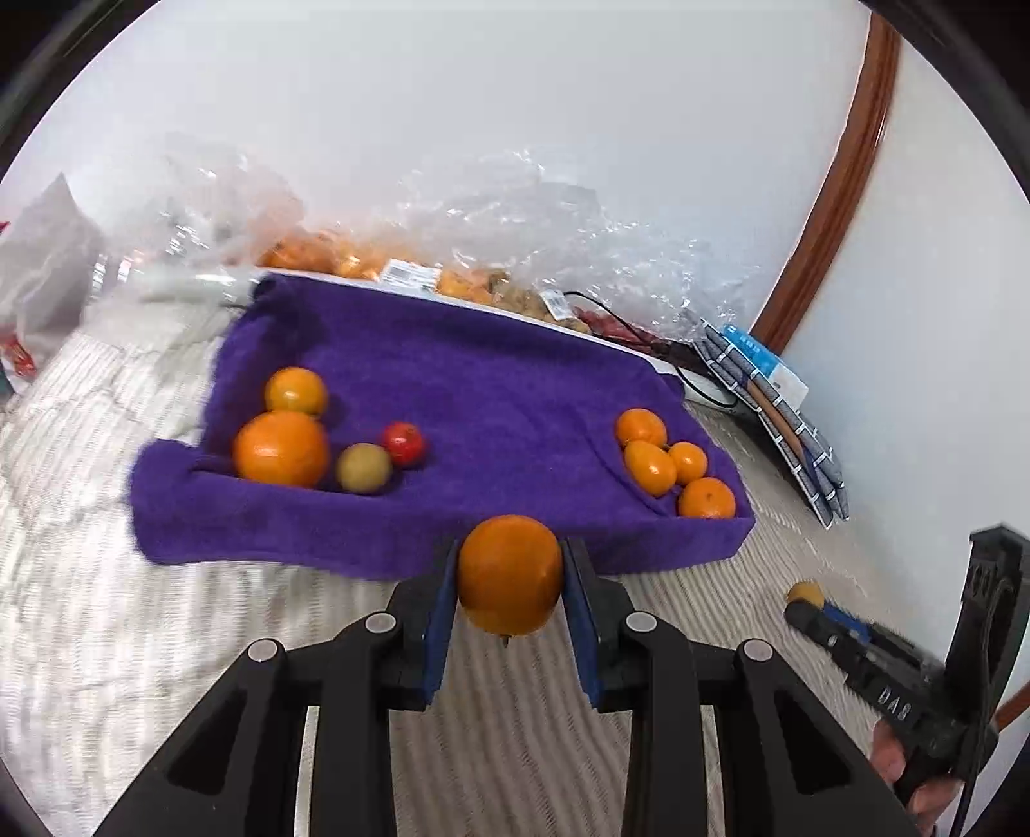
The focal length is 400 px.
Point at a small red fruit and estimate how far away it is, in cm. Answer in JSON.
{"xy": [402, 440], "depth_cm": 19.9}
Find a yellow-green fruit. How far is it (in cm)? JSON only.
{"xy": [362, 466], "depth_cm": 17.5}
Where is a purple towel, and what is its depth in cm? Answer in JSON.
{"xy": [516, 405], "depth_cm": 28.7}
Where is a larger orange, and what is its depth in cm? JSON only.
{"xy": [509, 559], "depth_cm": 10.3}
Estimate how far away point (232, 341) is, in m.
0.183
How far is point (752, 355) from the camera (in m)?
0.480
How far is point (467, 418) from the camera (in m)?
0.256
